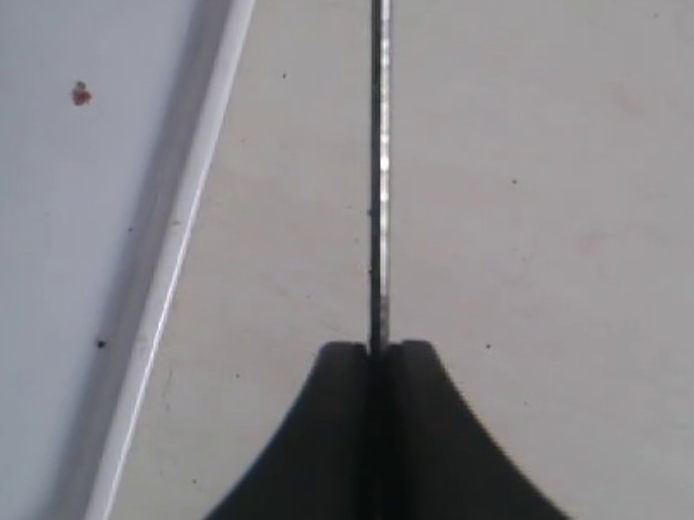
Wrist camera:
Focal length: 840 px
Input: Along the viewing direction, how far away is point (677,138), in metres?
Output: Around 0.248 meters.
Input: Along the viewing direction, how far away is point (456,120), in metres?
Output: Around 0.249 meters.
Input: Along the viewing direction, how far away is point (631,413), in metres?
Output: Around 0.250 meters.
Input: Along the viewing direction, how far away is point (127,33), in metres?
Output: Around 0.249 meters.
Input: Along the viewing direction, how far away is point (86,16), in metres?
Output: Around 0.249 meters.
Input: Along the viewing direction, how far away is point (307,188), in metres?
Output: Around 0.250 meters.
